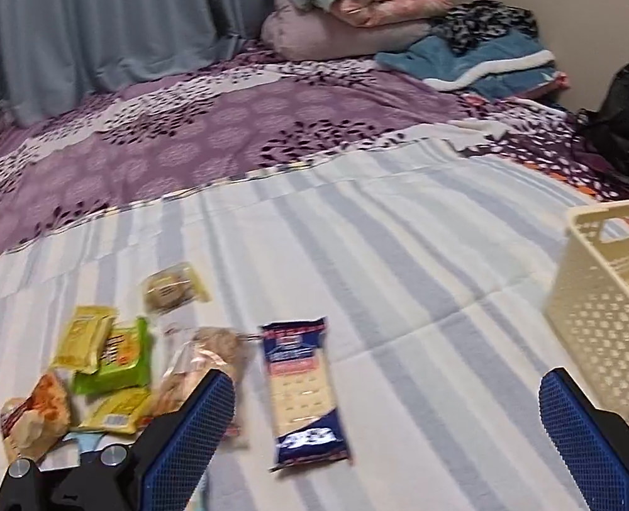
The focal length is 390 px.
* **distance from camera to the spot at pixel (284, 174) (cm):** 68.1
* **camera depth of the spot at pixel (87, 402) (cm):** 28.0
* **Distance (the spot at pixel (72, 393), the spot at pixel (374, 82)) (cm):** 104.7
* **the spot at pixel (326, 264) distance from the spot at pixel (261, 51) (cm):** 120.5
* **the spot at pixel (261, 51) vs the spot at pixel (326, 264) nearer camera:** spot at pixel (326, 264)
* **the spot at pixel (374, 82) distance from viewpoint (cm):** 103.5
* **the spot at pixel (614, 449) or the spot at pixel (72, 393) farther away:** spot at pixel (72, 393)
